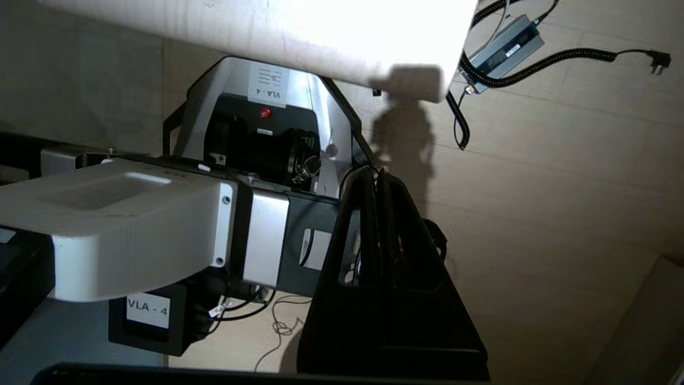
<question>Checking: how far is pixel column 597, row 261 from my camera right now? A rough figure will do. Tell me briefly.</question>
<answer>From the lens, pixel column 597, row 261 is about 112 cm away.</answer>
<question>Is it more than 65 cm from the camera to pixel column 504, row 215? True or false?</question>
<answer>true</answer>
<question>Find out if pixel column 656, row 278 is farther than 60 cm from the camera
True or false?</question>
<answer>true</answer>
